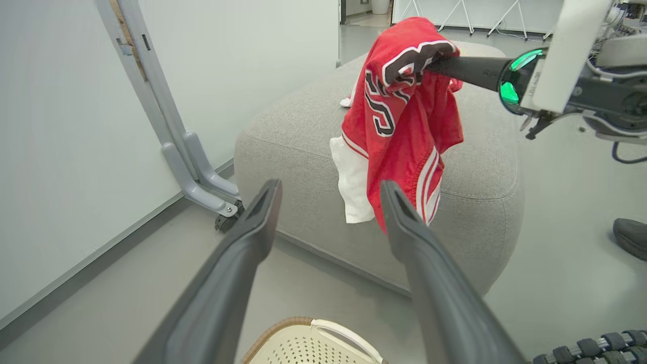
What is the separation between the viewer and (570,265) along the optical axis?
58.8cm

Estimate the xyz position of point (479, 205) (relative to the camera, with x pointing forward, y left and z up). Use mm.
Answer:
(339, -218, -45)

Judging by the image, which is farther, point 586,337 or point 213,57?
point 213,57

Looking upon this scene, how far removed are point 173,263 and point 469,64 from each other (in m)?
0.754

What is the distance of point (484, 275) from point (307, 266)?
39.3 centimetres

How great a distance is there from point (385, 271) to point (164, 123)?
0.658 metres

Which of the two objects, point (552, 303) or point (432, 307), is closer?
point (432, 307)

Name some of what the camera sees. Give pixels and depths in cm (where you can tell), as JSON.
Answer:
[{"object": "dark shoe", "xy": [630, 235]}, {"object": "seat", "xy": [298, 126], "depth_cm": 47.9}, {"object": "jersey", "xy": [399, 111], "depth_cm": 24.4}]

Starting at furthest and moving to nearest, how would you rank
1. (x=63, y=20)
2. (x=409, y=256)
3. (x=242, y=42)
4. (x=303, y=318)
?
(x=242, y=42) > (x=63, y=20) > (x=303, y=318) > (x=409, y=256)

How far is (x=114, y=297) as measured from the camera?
1.856 feet

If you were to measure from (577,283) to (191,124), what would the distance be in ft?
3.572

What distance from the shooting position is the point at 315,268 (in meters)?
0.618

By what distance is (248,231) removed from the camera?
7.7cm

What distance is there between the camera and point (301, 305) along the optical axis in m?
0.550

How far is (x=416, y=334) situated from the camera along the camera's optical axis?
0.497 m

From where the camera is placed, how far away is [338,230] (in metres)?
0.454

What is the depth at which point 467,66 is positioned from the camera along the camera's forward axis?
0.755 feet

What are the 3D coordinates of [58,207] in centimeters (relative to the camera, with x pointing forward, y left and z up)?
(49.6, 56.6, -7.3)
